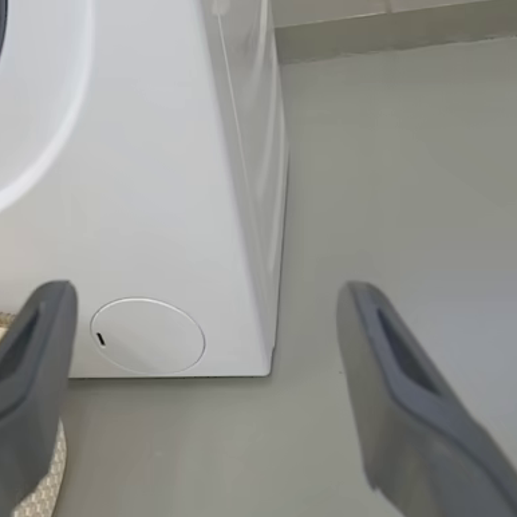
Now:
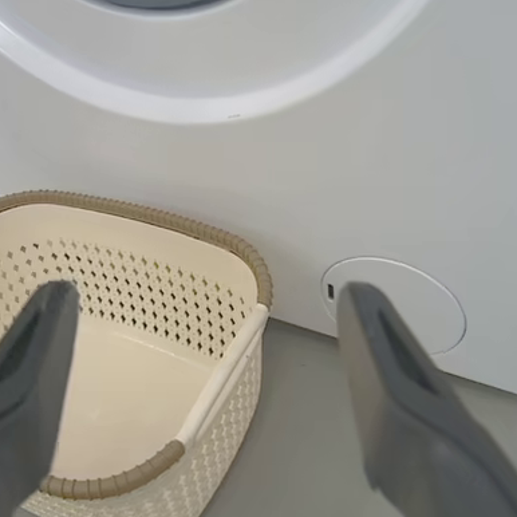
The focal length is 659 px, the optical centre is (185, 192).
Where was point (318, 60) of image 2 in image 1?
[24, 163]
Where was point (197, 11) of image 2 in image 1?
out of view
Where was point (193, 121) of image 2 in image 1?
out of view
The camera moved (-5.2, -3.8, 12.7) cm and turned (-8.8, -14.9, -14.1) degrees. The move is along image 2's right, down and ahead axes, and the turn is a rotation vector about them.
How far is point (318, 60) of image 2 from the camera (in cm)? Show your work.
Match in image 1: (24, 163)
Lens distortion: small
Corrected for the turn = (24, 163) rotated by (8.8, 14.9, 14.1) degrees = (220, 45)
Shift in x = 220 - 318 = -98 px
Pixels from centre = 220 - 185 = 35 px
Depth = (focal length · move right - pixels from centre · move ahead) / shift = (659 · (-5.2) - 35 · 12.7) / (-98) = (-3426.8 - 444.5) / (-98) = -3871.3 / (-98) = 39.5 cm
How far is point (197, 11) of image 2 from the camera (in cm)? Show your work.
Match in image 1: out of view, so can't triangulate
Depth ≈ 41.5 cm
